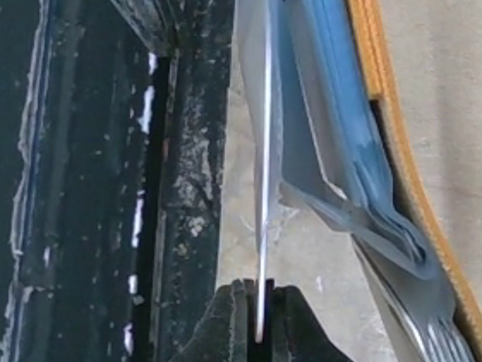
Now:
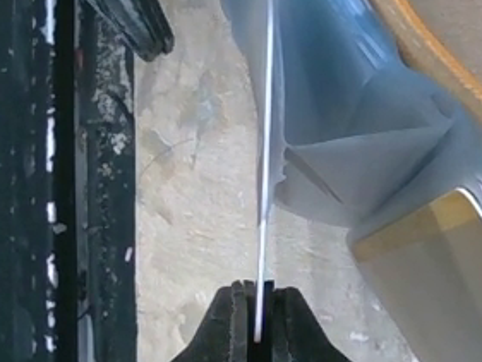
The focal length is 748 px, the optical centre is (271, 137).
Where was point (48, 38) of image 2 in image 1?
[144, 127]
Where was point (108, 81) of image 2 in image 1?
[191, 170]
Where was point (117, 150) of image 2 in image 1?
[194, 232]
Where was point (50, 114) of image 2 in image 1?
[140, 195]
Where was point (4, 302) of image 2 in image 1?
out of view
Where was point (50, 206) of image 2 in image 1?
[132, 279]
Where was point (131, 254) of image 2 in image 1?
hidden
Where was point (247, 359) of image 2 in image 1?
on the gripper
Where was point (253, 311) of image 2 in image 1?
on the gripper
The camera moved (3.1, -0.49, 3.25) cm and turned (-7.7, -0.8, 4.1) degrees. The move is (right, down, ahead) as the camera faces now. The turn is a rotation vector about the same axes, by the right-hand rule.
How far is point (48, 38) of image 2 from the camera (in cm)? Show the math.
Same point in image 1: (144, 127)
Lens distortion: small
Corrected for the turn = (144, 127) rotated by (7.7, 0.8, -4.1) degrees = (149, 35)
Shift in x = 149 - 48 = 101 px
Pixels from centre = 149 - 271 = -122 px
Depth = (focal length * move right - pixels from centre * move ahead) / shift = (748 * 3.1 - (-122) * 3.25) / 101 = (2318.8 - (-396.5)) / 101 = 2715.3 / 101 = 26.9 cm
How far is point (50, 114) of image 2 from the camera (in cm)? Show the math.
Same point in image 1: (140, 195)
Lens distortion: small
Corrected for the turn = (140, 195) rotated by (7.7, 0.8, -4.1) degrees = (152, 103)
Shift in x = 152 - 50 = 102 px
Pixels from centre = 152 - 271 = -119 px
Depth = (focal length * move right - pixels from centre * move ahead) / shift = (748 * 3.1 - (-119) * 3.25) / 102 = (2318.8 - (-386.75)) / 102 = 2705.55 / 102 = 26.5 cm
